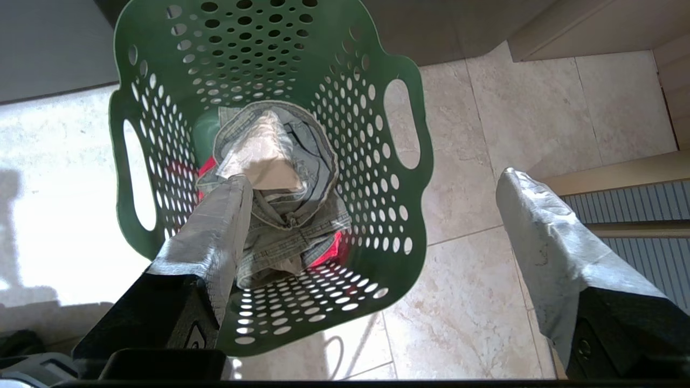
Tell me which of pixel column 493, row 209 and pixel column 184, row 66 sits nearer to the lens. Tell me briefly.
pixel column 184, row 66
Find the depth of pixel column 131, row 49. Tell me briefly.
I'd estimate 13.7in.
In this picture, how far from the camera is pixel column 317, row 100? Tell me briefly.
Pixel column 317, row 100 sits about 22.4in away.
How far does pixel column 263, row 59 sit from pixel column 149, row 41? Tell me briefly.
Roughly 6.2in in a straight line.
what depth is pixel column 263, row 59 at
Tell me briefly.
Its depth is about 19.4in.
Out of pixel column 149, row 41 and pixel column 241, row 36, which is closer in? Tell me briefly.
Pixel column 149, row 41 is in front.
